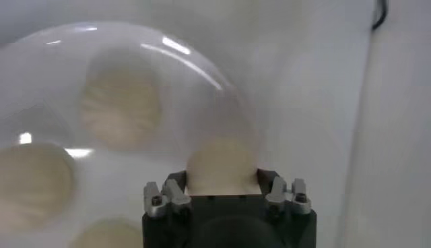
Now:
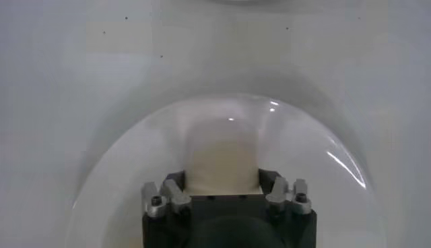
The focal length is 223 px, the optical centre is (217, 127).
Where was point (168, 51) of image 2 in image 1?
out of view
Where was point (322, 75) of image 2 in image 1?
[237, 46]
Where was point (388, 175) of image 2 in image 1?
[270, 142]
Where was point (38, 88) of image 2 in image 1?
out of view
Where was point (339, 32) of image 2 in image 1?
[262, 14]
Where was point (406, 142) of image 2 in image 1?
[291, 119]
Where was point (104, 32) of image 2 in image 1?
out of view
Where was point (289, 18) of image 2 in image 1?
out of view
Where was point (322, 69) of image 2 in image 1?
[239, 40]
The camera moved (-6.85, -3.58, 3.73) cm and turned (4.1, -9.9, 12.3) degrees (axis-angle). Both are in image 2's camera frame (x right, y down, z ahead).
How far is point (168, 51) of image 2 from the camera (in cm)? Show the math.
Match in image 1: out of view, so can't triangulate
Depth ≈ 25.3 cm
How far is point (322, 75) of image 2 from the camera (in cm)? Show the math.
Match in image 1: (237, 46)
Lens distortion: small
Corrected for the turn = (237, 46) rotated by (-4.1, 9.9, -12.3) degrees = (259, 55)
Parallax in x = 259 − 322 = -63 px
Pixels from centre = 259 − 217 = 42 px
Depth = (focal length × move right − pixels from centre × move ahead) / parallax = (223 × (-6.85) − 42 × 3.73) / (-63) = (-1527.55 − 156.66) / (-63) = -1684.21 / (-63) = 26.7 cm
